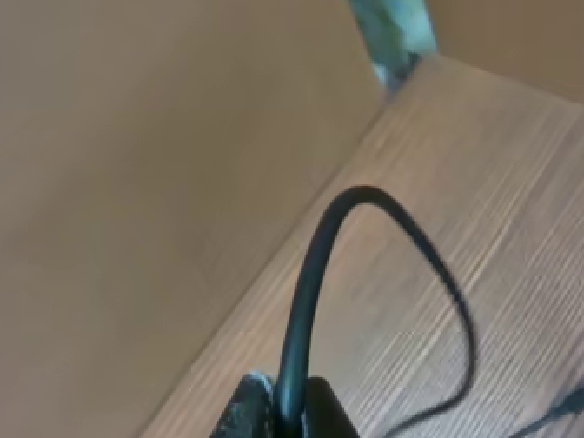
In camera coordinates, the spot at pixel (233, 339) has a depth of 520 mm.
By my estimate, the spot at pixel (84, 305) is 399 mm from the camera.
The camera depth at the spot at pixel (211, 397) is 505 mm.
The spot at pixel (272, 291) sits 525 mm from the camera.
